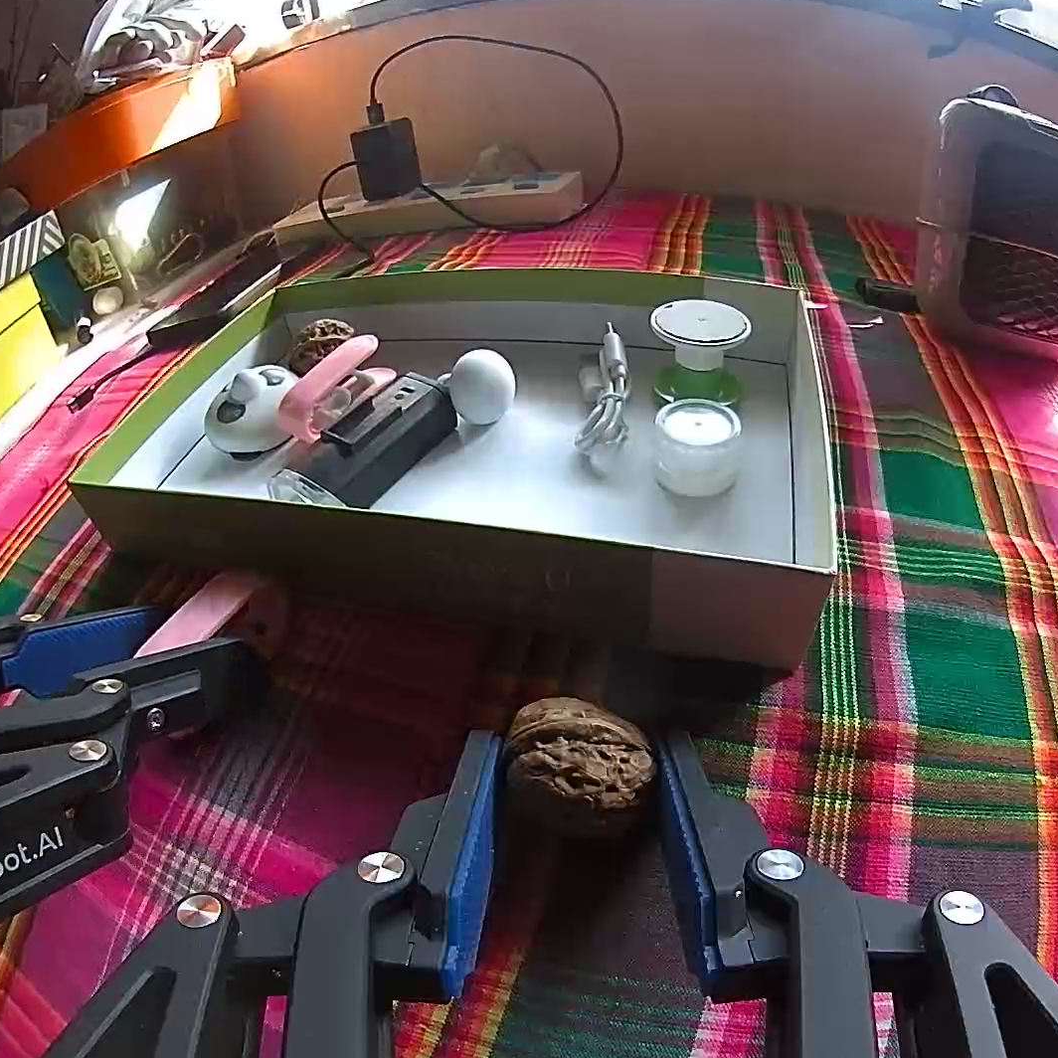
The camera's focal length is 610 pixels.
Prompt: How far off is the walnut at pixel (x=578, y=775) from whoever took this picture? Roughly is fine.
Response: About 10 centimetres.

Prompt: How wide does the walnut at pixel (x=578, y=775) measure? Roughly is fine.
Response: About 3 centimetres.

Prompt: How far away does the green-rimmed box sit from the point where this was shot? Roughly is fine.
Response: About 13 centimetres.

